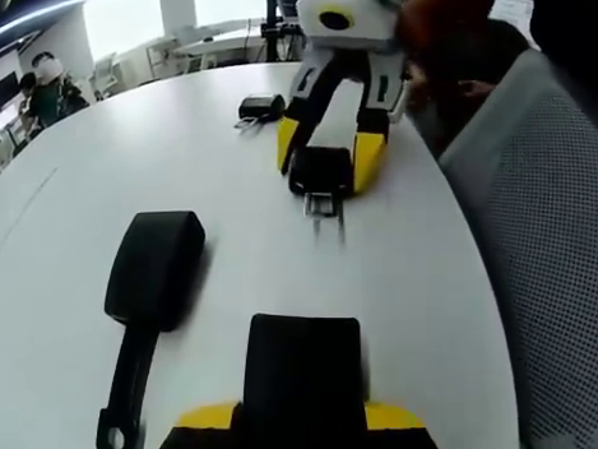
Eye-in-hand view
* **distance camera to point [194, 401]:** 11 cm
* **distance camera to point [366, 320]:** 14 cm
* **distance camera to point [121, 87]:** 313 cm
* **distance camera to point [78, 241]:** 19 cm
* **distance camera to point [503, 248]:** 18 cm
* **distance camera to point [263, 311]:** 15 cm
